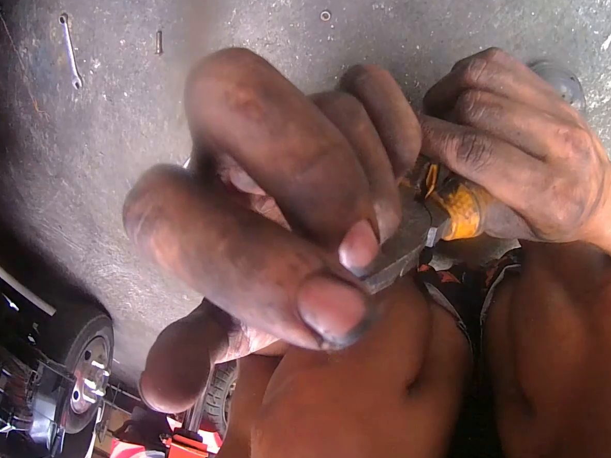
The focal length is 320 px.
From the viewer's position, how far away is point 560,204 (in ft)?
0.303

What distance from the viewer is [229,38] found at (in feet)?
1.146

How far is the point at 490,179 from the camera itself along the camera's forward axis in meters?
0.101

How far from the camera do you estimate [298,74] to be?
1.233ft

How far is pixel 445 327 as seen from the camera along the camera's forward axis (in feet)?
0.971

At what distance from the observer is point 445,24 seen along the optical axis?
28.8cm

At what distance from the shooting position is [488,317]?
30.0 cm
